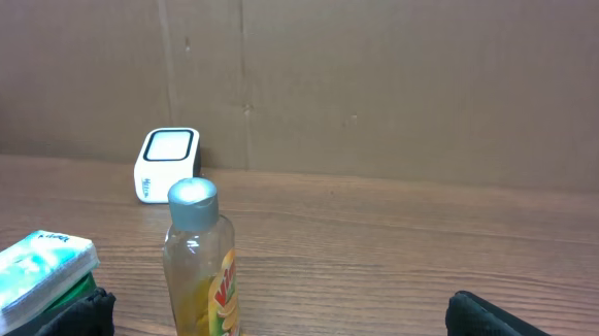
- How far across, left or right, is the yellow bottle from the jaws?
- left 5.8 cm
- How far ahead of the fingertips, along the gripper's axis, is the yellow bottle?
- 10.5 cm
